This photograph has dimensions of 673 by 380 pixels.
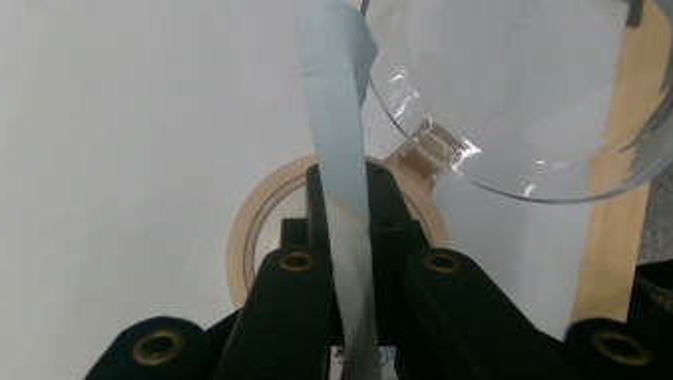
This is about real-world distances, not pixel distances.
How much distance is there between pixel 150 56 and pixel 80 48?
42 millimetres

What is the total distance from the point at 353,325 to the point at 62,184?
225 millimetres

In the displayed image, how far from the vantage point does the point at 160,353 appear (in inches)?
2.33

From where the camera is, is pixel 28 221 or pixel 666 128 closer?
pixel 666 128

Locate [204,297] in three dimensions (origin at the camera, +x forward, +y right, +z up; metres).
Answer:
(0.233, -0.073, -0.059)

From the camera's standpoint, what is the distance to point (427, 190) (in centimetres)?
15.9

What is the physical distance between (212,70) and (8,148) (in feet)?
0.410

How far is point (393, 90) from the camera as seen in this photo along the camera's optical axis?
134 millimetres

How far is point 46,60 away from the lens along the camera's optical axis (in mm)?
252

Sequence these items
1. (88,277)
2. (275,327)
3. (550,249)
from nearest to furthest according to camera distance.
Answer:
1. (275,327)
2. (88,277)
3. (550,249)

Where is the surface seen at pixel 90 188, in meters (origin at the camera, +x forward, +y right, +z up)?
(0.240, -0.140, 0.001)

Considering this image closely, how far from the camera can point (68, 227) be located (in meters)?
0.234

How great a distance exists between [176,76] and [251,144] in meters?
0.062

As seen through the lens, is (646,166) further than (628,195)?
No

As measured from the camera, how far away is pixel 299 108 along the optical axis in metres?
0.259

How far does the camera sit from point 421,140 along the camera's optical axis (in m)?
0.145

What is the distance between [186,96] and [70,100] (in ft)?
0.222

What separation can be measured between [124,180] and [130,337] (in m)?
0.204

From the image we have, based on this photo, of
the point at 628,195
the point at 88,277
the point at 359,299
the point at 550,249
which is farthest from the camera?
the point at 628,195

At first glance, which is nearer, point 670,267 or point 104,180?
point 104,180

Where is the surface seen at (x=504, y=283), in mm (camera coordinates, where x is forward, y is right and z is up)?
(249, 96, -54)

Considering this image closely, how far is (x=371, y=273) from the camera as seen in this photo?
0.088m

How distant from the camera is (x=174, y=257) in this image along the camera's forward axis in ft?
0.773
